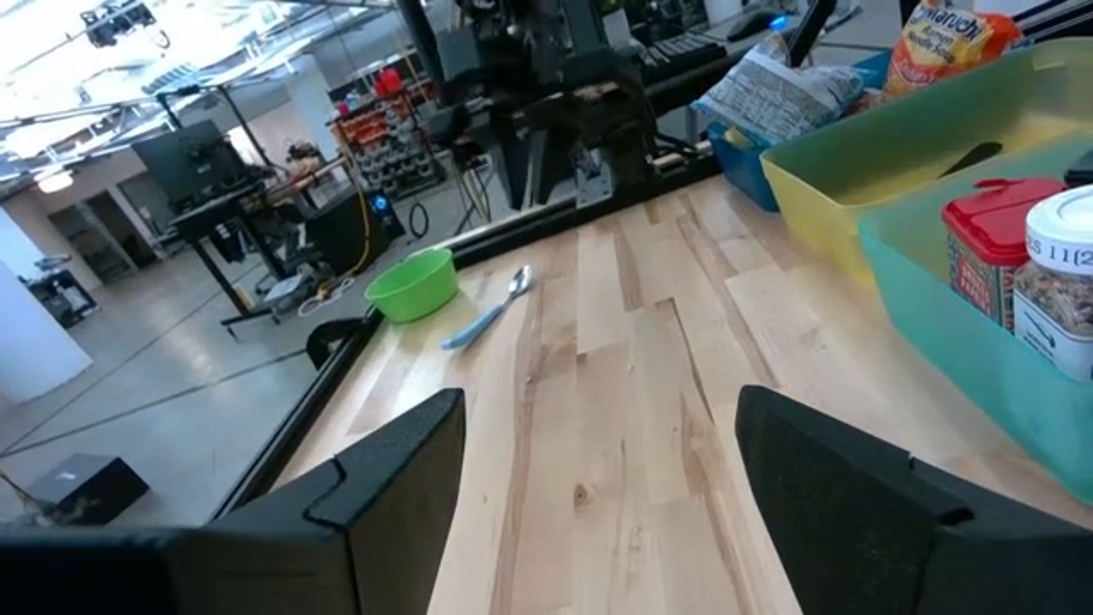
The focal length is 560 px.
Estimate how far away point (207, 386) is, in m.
3.63
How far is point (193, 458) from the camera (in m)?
2.80
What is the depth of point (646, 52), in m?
1.20
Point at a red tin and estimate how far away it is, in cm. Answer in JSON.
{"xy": [994, 240], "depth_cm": 23.6}
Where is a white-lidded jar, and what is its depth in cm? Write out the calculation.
Location: (1063, 274)
Edge pixels: (1052, 195), (1052, 363)
Apparent span = 363 - 195 = 168 px
True span ≈ 6.0 cm
Depth = focal length × true span / apparent span = 560 × 6.0 / 168 = 20.0 cm
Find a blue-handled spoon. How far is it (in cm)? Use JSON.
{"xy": [489, 316], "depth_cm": 59.2}
